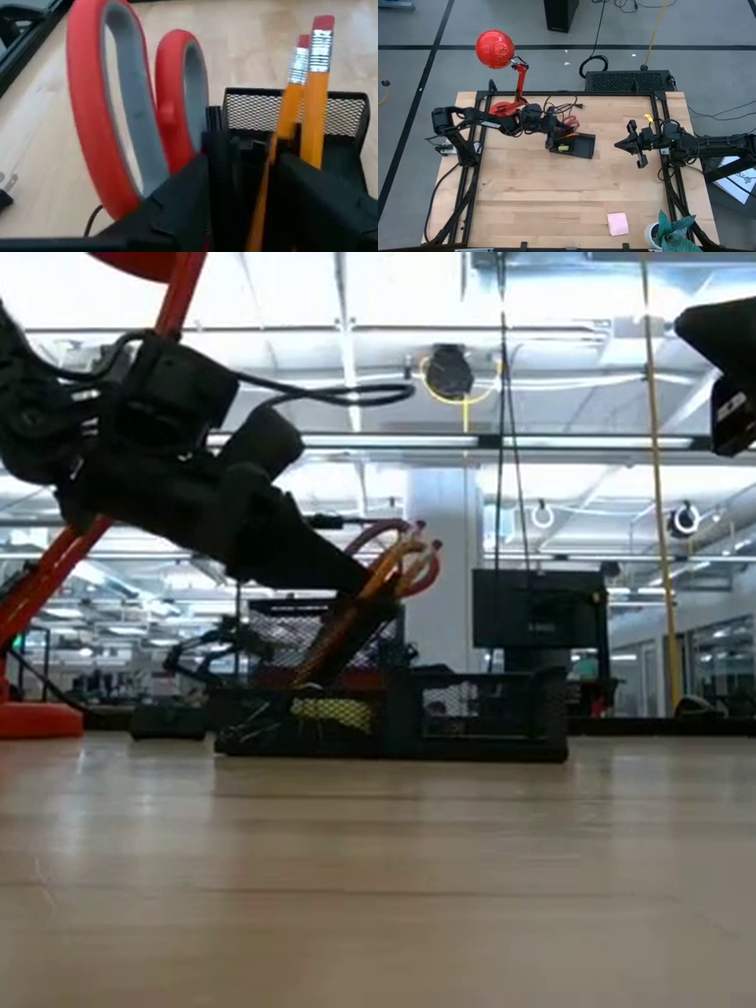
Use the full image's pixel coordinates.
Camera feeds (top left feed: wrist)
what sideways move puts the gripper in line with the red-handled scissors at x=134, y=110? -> Probably 1.3 inches left.
